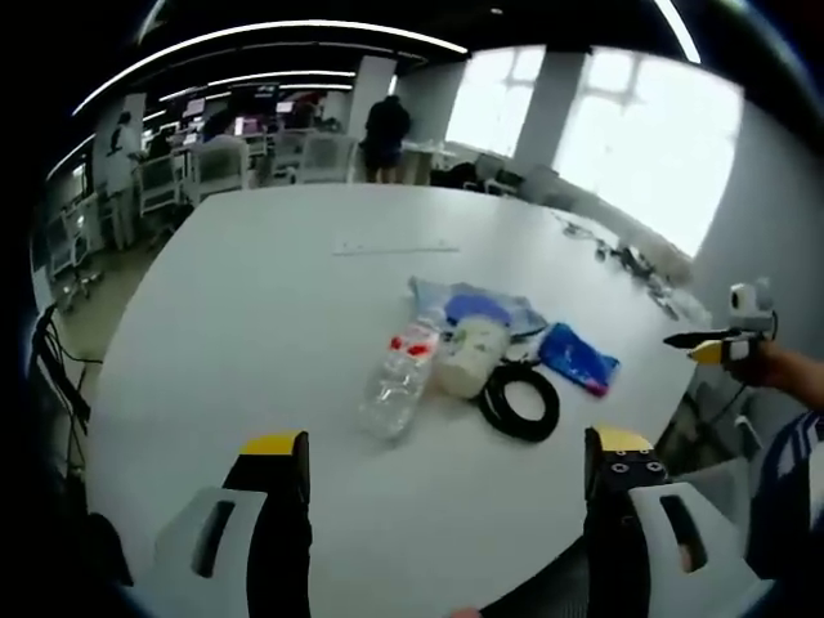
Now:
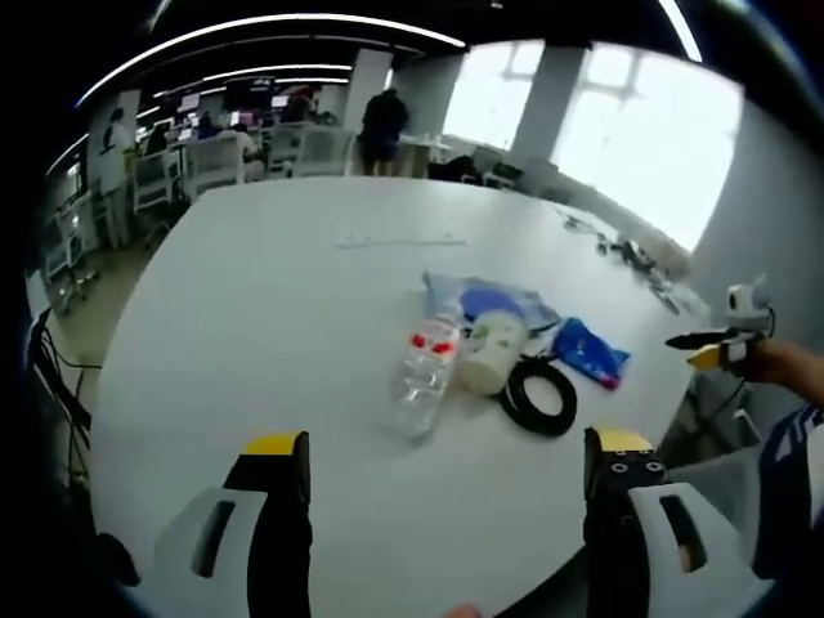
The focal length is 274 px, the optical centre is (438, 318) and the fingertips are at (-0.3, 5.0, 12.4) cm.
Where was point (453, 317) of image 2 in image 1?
[434, 321]
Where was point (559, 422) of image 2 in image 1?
[540, 428]
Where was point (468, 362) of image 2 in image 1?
[444, 365]
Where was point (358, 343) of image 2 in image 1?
[342, 346]
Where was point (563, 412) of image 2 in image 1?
[545, 418]
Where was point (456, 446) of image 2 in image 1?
[435, 448]
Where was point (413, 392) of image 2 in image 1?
[386, 392]
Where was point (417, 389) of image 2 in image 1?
[390, 389]
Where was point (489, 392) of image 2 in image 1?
[467, 395]
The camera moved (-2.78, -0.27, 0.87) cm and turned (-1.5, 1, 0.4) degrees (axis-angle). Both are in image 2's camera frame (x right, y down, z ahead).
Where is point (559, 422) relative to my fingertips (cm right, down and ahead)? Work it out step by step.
Match in image 1: (540, 428)
Lens distortion: too large to triangulate
Depth ≈ 28.1 cm
Right of the camera ≈ 14.1 cm
Down from the camera ≈ 12.3 cm
From the fingertips = (right, down, depth) - fingertips = (14.1, 12.3, 28.1) - (-0.3, 5.0, 12.4) = (14.4, 7.3, 15.7) cm
Is that point where the fingertips would close? no
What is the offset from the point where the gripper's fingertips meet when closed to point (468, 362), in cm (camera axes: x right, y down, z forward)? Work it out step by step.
Match in image 1: (444, 365)
Lens distortion: small
Without the rotation = (444, 365) rotated by (1.5, -1, -0.4) degrees = (440, 358)
Disparity in x = 440 - 468 = -28 px
Pixels from centre = 440 - 438 = 2 px
Depth = (focal length × move right - pixels from centre × move ahead) / disparity = (274 × (-2.78) - 2 × 0.87) / (-28) = (-761.72 - 1.74) / (-28) = -763.46 / (-28) = 27.3 cm
Right of the camera = (x - centre x) × depth / focal length = (468 - 438) × 27.3 / 274 = 3.0 cm
Down from the camera = (y - centre y) × depth / focal length = (362 - 318) × 27.3 / 274 = 4.4 cm
From the fingertips = (right, down, depth) - fingertips = (3.0, 4.4, 27.3) - (-0.3, 5.0, 12.4) = (3.3, -0.6, 14.9) cm
Is that point where the fingertips would close? no
